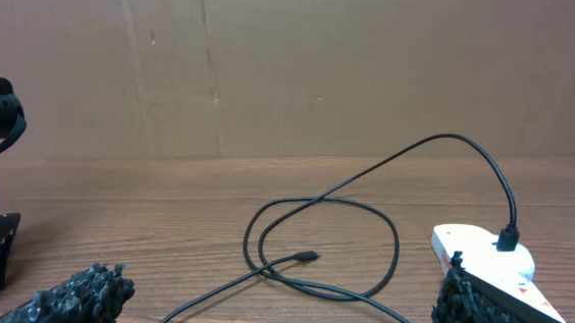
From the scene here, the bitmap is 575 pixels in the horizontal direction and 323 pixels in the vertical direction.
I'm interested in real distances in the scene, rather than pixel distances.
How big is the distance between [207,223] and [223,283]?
119mm

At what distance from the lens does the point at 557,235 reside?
1.303 ft

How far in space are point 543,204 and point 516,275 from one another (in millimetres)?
244

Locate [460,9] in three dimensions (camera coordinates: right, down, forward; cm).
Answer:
(27.3, -24.0, 52.3)

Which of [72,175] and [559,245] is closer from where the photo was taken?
[559,245]

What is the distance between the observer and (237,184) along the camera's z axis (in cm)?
54.8

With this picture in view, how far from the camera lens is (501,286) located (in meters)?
0.280

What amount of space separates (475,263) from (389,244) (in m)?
0.114

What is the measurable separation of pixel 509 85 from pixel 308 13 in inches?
14.22

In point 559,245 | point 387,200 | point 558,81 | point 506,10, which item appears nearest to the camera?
point 559,245

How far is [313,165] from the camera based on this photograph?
0.601m

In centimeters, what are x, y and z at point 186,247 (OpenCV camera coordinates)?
(-12.5, 10.6, 40.5)

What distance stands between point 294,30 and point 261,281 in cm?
40.7

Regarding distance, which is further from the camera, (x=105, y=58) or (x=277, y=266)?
(x=105, y=58)

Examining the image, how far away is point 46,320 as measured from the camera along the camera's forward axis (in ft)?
0.212

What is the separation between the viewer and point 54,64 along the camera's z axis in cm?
61.1

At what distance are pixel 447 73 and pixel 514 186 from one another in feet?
0.691

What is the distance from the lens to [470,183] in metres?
0.518

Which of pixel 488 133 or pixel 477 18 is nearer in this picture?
pixel 477 18

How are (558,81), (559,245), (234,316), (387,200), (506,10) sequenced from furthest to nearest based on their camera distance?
(558,81), (506,10), (387,200), (559,245), (234,316)

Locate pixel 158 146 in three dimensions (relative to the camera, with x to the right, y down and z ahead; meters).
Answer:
(-0.260, -0.031, 0.661)

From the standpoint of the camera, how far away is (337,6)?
53.6cm

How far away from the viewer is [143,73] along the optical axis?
606 millimetres
